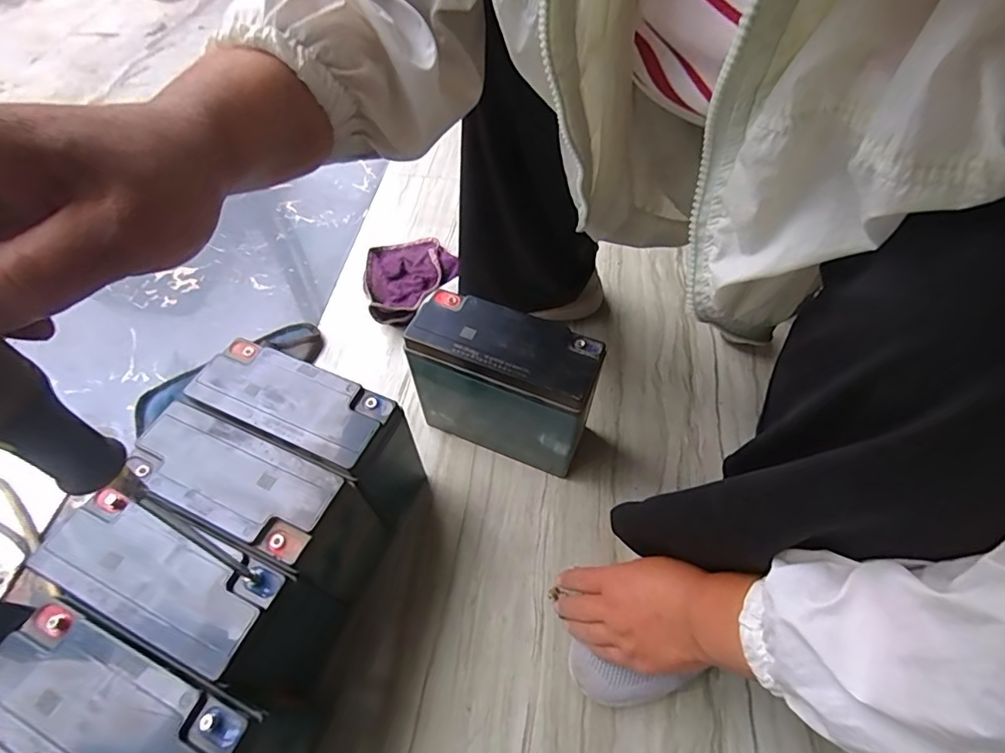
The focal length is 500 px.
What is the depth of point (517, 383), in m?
0.484
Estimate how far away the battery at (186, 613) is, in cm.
41.6
